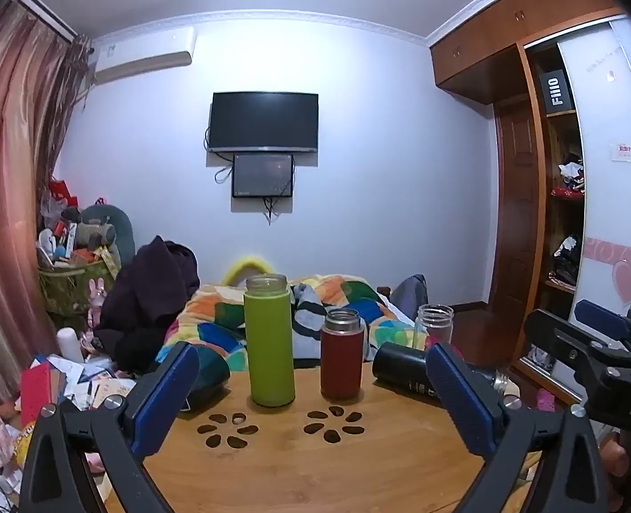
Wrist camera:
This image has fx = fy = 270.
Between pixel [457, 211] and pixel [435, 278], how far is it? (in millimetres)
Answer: Around 626 millimetres.
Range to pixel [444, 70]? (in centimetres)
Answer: The depth is 176.6 centimetres.
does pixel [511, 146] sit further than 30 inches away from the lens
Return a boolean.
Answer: True
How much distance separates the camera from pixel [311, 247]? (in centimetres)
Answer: About 195.9 centimetres.
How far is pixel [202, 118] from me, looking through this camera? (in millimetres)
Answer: Depth: 1645 millimetres.
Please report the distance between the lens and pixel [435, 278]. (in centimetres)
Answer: Roughly 220.4 centimetres from the viewpoint.
